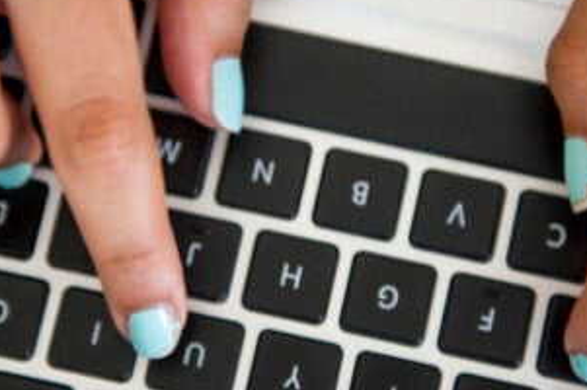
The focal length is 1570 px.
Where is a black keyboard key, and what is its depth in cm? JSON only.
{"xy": [396, 102], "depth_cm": 28.1}
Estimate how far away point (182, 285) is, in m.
0.276
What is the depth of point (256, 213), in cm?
28.0
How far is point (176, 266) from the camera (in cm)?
27.5
